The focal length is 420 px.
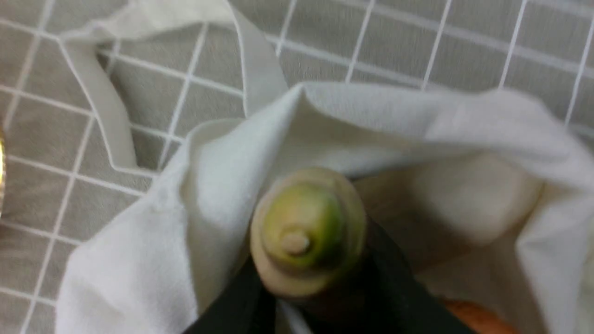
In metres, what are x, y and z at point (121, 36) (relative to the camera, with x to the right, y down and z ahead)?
(-0.108, -0.083, 0.261)

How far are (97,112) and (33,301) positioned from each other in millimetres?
126

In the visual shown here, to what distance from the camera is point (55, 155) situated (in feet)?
0.877

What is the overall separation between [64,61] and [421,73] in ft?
0.748

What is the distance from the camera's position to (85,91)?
0.257 m

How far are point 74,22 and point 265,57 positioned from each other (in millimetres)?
126

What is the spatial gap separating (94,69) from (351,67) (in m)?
0.160

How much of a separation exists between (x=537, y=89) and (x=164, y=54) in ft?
0.796

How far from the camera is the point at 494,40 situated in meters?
0.278

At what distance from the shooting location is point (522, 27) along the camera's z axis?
0.280m

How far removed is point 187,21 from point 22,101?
11.6 cm

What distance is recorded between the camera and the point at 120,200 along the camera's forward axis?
10.58 inches

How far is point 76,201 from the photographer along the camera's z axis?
268 mm

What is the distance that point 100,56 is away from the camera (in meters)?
0.264

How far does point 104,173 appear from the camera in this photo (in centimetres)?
26.9

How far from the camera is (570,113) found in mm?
279

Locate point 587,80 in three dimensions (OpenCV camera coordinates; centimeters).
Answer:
(19.5, -6.0, 28.2)

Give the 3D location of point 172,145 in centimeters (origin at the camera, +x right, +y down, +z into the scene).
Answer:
(-7.8, -1.6, 26.5)
